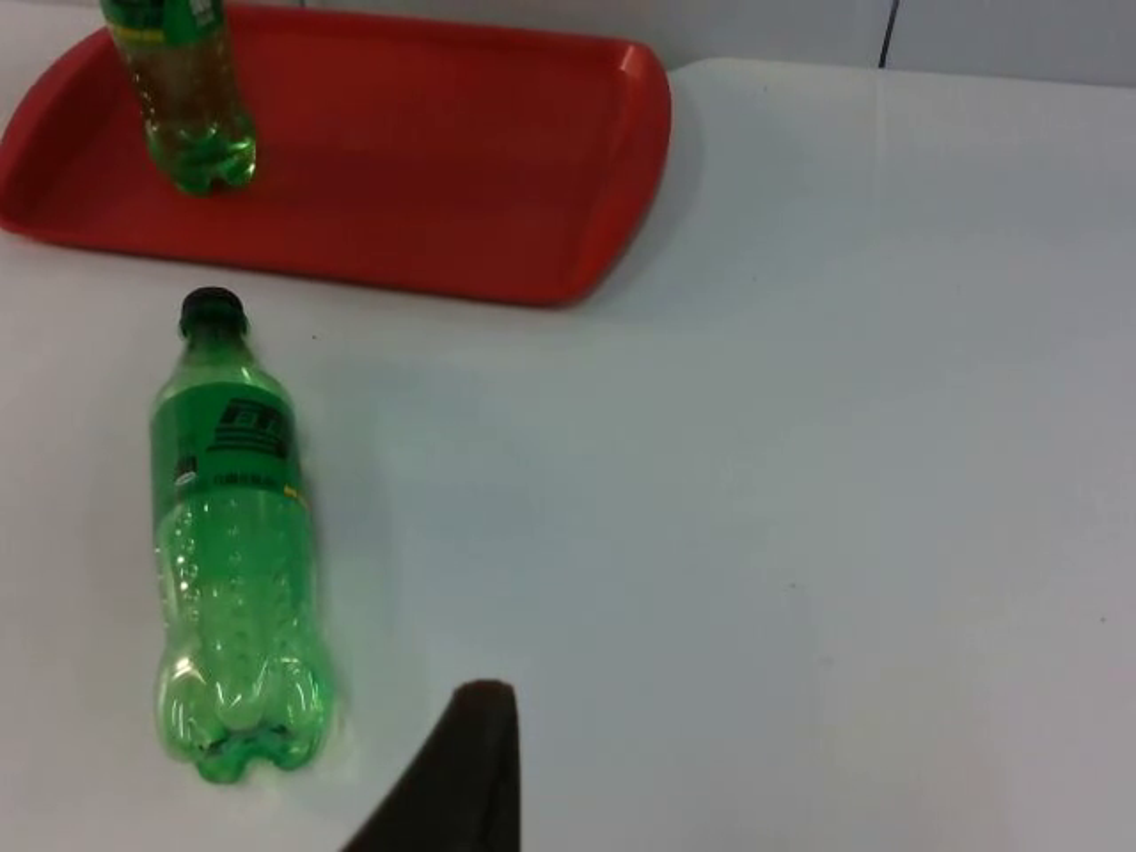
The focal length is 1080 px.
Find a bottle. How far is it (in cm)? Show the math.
Position in the image: (245, 670)
Edges: (155, 537), (311, 533)
Span in the image = sqrt((311 - 155)**2 + (537 - 533)**2) = 156 px
Physical span ~ 5.9 cm
Distance = focal length * physical span / span in the image = 1080 * 5.9 / 156 = 40.8 cm
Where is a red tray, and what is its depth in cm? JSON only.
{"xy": [444, 158], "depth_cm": 65.4}
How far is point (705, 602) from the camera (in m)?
0.46
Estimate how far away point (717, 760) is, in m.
0.41
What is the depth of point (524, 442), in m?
0.52
